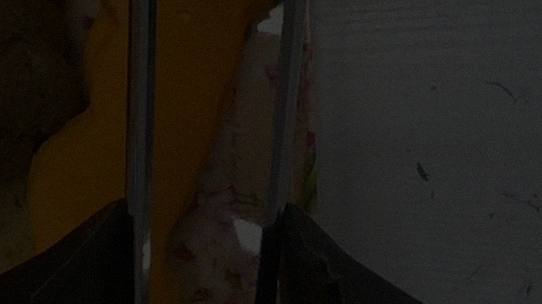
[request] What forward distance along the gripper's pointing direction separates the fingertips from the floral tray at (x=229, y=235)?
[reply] ~0.055 metres.
